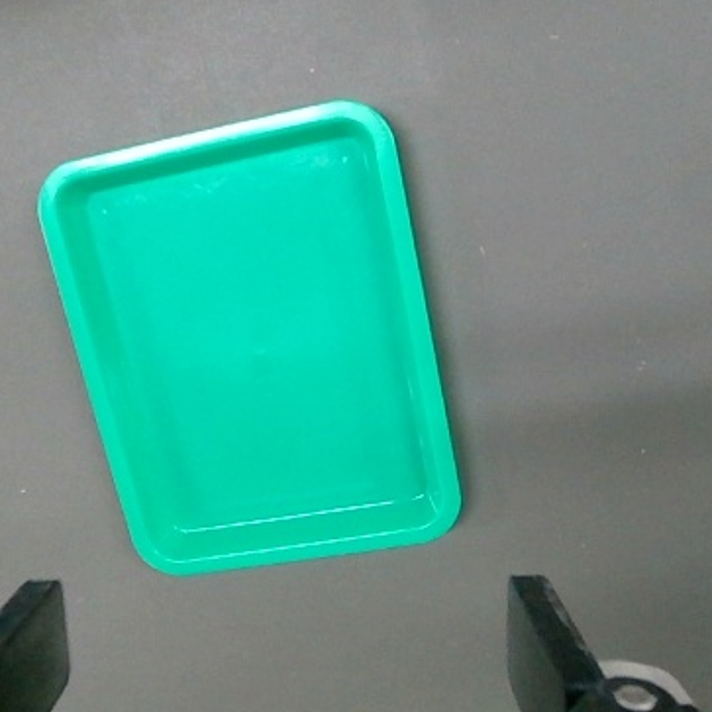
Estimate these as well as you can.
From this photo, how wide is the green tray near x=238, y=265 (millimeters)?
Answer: 262mm
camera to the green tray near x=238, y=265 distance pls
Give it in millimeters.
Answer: 574mm
